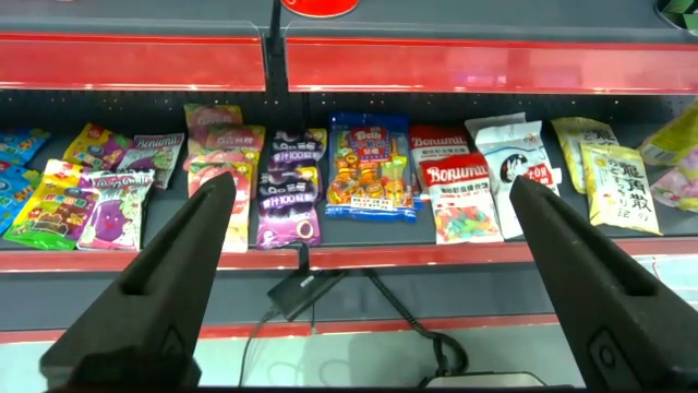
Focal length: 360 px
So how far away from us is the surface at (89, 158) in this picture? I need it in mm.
684 millimeters
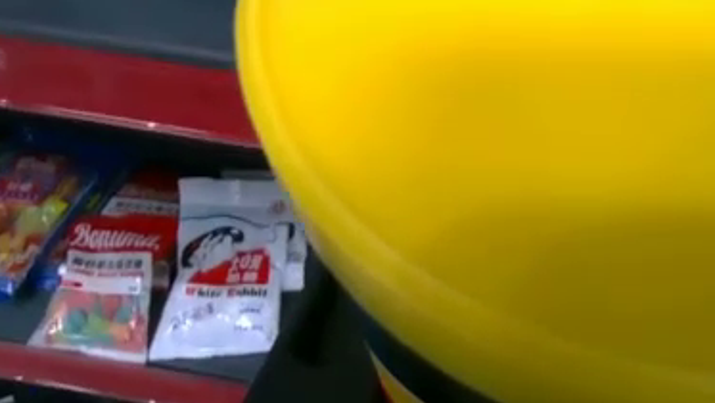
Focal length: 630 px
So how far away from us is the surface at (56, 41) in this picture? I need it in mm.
391 millimeters
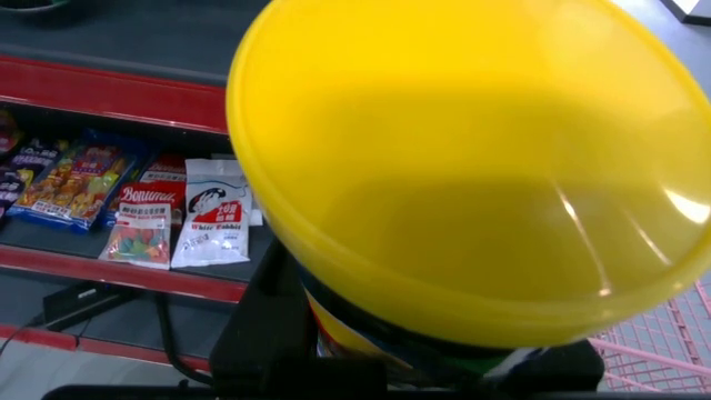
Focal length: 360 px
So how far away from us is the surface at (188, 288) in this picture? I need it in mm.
664 millimeters
